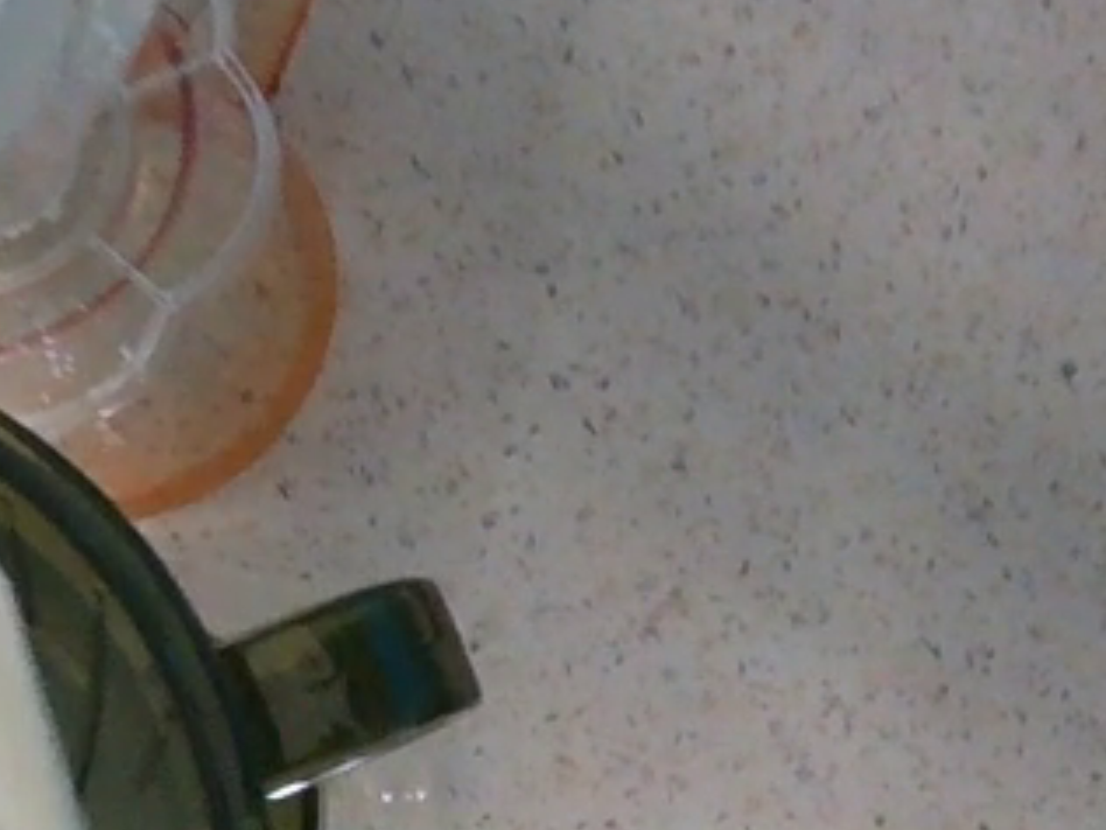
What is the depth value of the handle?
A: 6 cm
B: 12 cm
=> B
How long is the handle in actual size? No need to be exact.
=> 2 cm
